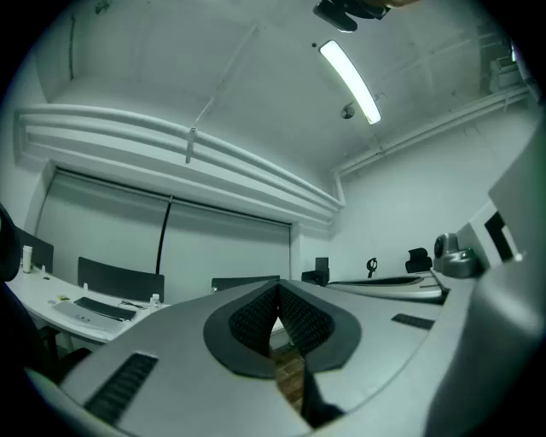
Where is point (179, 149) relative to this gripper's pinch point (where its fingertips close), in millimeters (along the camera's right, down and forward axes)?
(-802, -622, 749)

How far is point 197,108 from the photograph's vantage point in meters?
1.268

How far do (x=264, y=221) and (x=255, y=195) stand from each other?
403 millimetres

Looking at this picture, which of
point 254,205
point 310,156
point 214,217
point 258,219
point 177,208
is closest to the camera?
point 177,208

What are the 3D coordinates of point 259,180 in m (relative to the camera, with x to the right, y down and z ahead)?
(-0.159, -0.397, 1.334)

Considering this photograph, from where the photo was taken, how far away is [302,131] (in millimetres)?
1964

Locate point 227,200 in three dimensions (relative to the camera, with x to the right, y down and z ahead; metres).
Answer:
(-0.533, -0.198, 1.392)

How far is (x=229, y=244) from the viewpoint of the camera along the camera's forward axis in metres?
1.479

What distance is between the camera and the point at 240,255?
151.9cm

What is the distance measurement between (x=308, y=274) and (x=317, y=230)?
85.0 cm

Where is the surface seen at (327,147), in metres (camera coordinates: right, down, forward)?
(1.018, -1.373, 2.224)

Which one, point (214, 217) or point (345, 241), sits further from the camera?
point (345, 241)

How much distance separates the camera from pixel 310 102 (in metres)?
1.516

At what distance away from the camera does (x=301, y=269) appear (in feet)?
5.883

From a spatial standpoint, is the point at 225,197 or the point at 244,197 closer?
the point at 225,197

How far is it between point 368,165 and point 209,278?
3.340 metres

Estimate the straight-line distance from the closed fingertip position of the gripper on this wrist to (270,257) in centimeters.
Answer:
174.5

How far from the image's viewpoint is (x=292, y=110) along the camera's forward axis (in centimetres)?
165.2

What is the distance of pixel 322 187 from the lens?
106.18 inches

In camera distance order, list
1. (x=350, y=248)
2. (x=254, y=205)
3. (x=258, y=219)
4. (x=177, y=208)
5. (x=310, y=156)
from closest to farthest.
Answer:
(x=177, y=208)
(x=254, y=205)
(x=258, y=219)
(x=350, y=248)
(x=310, y=156)

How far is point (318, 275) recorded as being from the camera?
1.591 metres

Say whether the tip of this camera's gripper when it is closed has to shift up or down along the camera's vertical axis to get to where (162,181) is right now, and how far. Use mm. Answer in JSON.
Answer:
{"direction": "up", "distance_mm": 409}

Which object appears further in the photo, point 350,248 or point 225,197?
point 350,248

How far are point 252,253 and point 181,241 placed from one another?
862 millimetres

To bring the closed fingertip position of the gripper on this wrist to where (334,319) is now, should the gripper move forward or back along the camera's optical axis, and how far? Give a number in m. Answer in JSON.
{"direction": "back", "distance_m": 0.058}

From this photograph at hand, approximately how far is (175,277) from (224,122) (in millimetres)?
2048

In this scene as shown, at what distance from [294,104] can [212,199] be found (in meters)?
1.812
